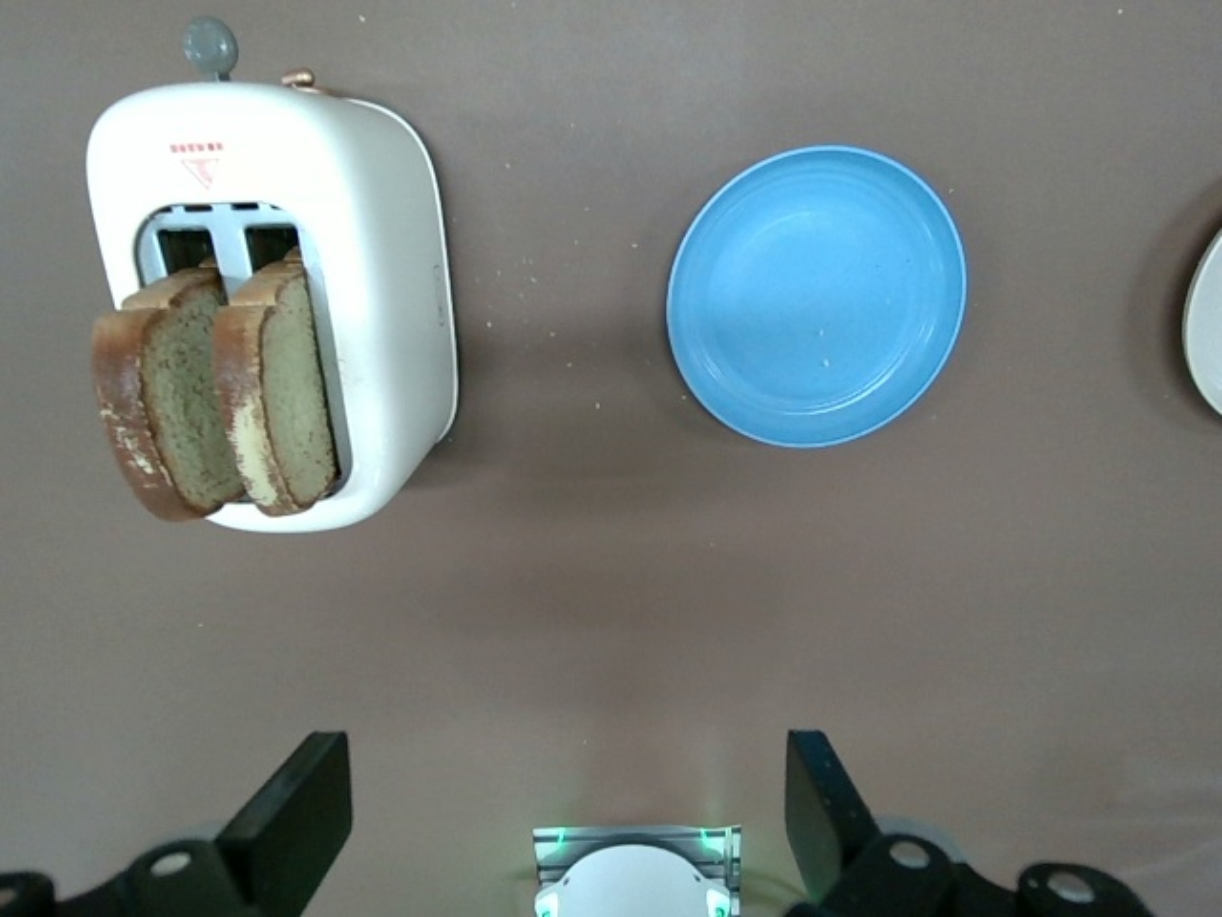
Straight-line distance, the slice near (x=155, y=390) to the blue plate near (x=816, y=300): 39.6 cm.
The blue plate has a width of 19.7 cm.
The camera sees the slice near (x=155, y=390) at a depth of 30.8 cm.
